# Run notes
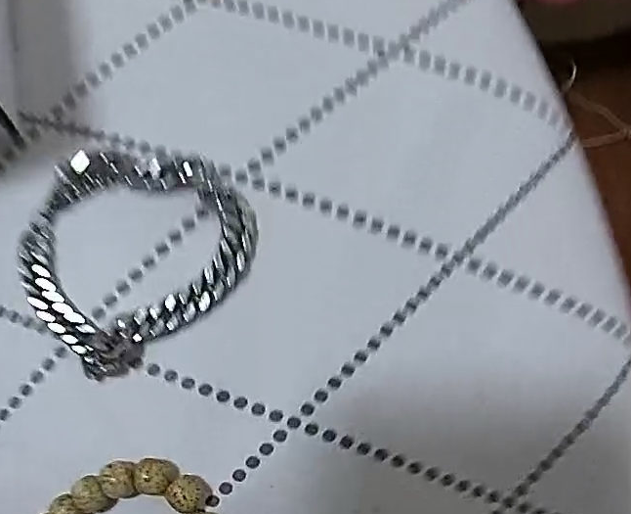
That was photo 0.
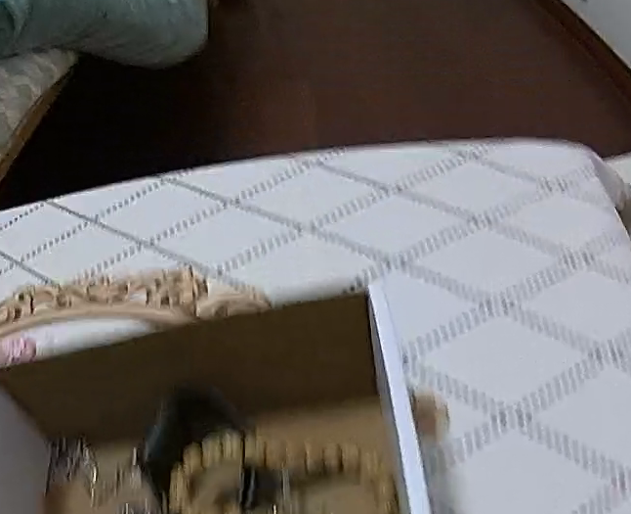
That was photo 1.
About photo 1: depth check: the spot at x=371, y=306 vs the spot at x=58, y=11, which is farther the spot at x=58, y=11
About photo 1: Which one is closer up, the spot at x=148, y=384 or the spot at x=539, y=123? the spot at x=148, y=384
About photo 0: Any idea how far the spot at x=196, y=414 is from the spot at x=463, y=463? 7.1 cm
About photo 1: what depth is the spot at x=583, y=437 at 24.3 cm
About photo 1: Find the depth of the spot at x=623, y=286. 30.3 cm
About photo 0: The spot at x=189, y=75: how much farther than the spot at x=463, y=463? 2.5 cm
